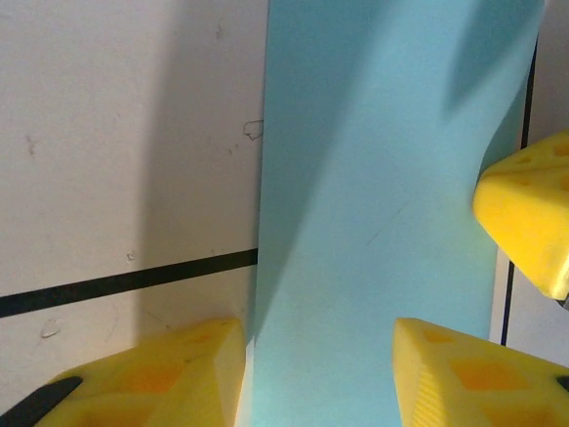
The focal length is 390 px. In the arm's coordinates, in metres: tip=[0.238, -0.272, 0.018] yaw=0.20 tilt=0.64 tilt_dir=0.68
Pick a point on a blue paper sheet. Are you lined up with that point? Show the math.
Blue paper sheet: pixel (400, 56)
Spot straight below the gripper: (294, 318)
Error right in the image ≈ 0.034 m
Error up in the image ≈ 0.070 m
Image right, in the arm's axes = (cos(yaw), sin(yaw)) = (cos(0.20), sin(0.20)) = (0.980, 0.199)
Image up, in the arm's axes = (-sin(yaw), cos(yaw)) = (-0.199, 0.980)
Move = error right · image right + error up · image up = 0.034 · (0.980, 0.199) + 0.070 · (-0.199, 0.980) = (0.019, 0.075) m
New position = tip + move = (0.238, -0.272) + (0.019, 0.075) = (0.257, -0.197) m
Distance to move = √(0.019² + 0.075²) = 0.077 m
Lined up (within 0.02 m)? 0.077 ≥ 0.02, so no
